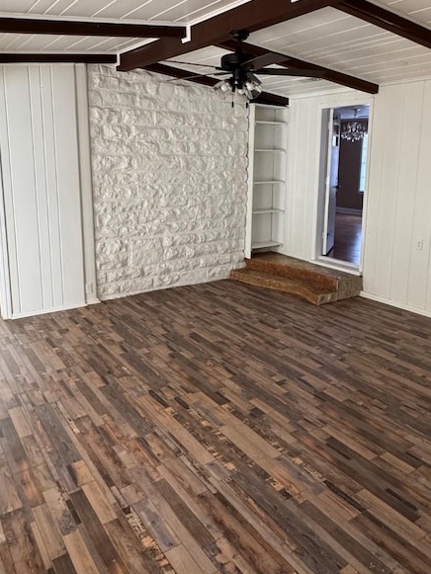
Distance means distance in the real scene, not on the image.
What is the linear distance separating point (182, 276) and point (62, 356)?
92.2 inches

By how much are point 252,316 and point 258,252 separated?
6.55 ft

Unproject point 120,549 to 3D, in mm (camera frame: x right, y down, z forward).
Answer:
(-419, 1155, 2216)

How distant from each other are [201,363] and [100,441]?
1.23 meters

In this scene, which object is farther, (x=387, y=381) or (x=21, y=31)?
(x=387, y=381)

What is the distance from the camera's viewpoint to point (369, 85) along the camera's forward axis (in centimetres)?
501

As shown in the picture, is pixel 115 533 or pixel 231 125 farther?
pixel 231 125

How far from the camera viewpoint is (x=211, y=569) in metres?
2.11

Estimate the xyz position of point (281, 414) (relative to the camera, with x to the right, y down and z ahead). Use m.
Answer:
(0.45, 0.85, 3.25)

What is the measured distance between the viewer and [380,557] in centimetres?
215

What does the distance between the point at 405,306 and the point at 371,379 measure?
189 cm

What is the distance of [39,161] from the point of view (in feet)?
16.0

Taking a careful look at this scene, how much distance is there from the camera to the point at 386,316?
16.6 ft

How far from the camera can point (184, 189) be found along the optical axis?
588 cm

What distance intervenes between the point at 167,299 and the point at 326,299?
1893 mm

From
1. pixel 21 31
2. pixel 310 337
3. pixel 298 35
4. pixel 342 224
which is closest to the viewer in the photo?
pixel 21 31

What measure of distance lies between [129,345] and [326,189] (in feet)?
11.5

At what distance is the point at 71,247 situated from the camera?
5.27 metres

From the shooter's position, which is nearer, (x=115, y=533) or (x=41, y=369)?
(x=115, y=533)

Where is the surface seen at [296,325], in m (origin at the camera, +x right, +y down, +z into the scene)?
(0.84, 0.39, 4.86)

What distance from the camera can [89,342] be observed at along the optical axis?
445cm

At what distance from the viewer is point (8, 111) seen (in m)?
4.62

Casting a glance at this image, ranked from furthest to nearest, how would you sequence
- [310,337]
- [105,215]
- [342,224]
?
[342,224] → [105,215] → [310,337]
